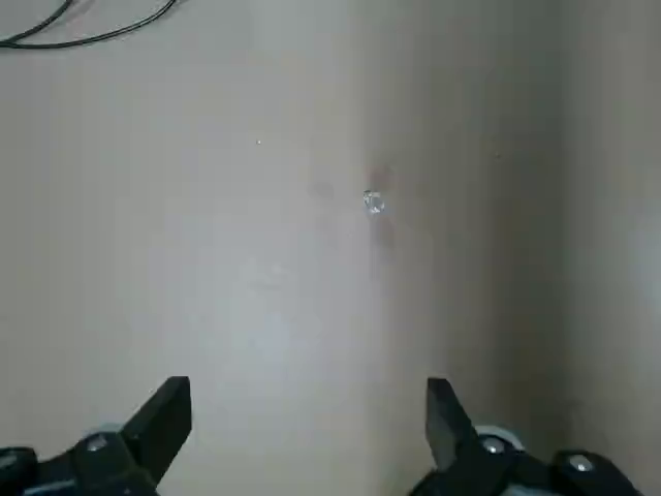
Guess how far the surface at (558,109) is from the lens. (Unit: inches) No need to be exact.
Approximately 21 inches
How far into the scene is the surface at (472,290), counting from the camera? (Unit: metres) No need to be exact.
Approximately 0.58 metres
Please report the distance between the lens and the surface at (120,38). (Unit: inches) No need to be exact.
Approximately 21 inches
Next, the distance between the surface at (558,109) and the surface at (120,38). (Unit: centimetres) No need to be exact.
Approximately 60 centimetres
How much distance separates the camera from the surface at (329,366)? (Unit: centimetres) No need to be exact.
Approximately 60 centimetres
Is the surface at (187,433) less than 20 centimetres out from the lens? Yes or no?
Yes
